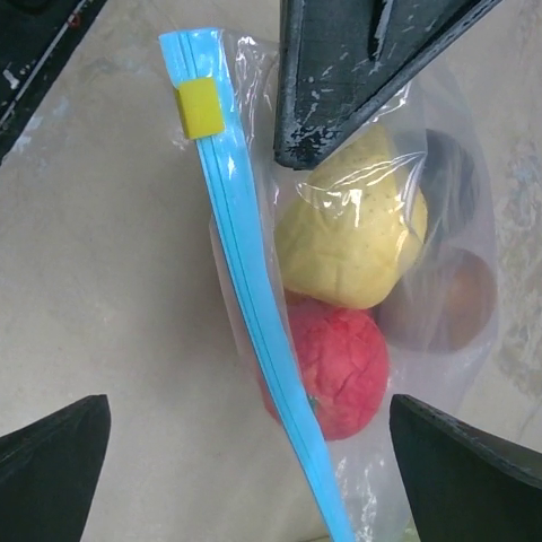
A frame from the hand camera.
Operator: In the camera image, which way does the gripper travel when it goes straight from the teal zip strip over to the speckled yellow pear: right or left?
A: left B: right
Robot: B
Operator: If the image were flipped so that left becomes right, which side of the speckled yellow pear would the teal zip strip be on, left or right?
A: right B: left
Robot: A
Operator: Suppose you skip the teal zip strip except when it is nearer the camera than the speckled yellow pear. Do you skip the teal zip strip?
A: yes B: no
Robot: B
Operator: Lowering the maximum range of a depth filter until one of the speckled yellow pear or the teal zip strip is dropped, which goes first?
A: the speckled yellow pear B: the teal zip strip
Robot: A
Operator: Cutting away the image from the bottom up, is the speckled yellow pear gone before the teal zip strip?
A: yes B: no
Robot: A
